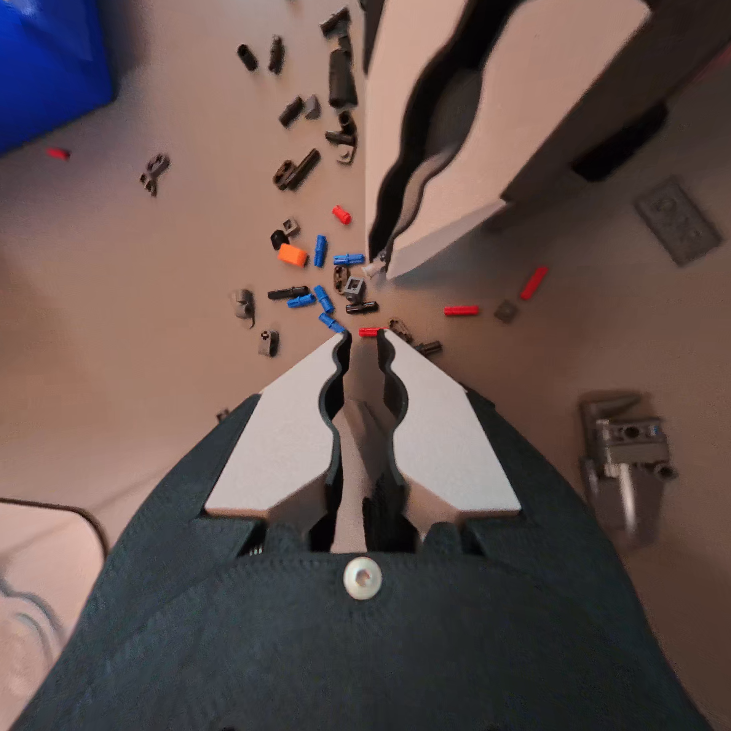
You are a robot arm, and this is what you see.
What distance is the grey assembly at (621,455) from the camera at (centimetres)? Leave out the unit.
12.1
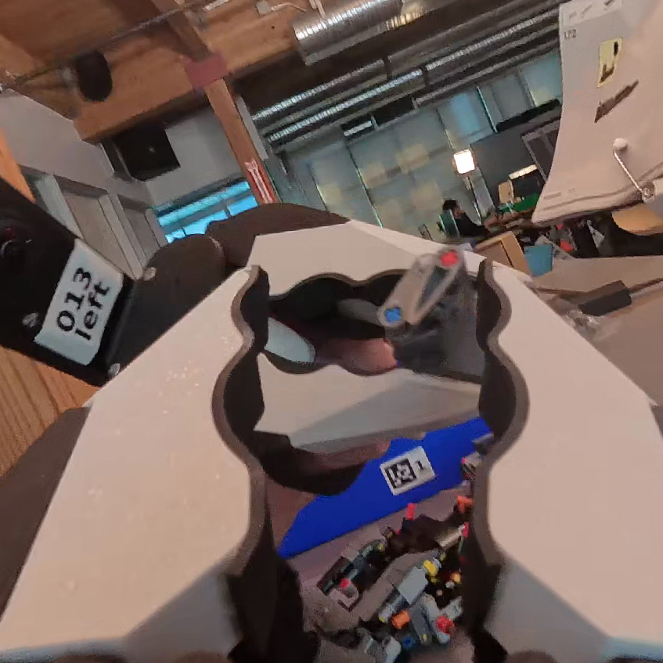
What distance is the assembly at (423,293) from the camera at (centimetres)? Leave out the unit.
14.9
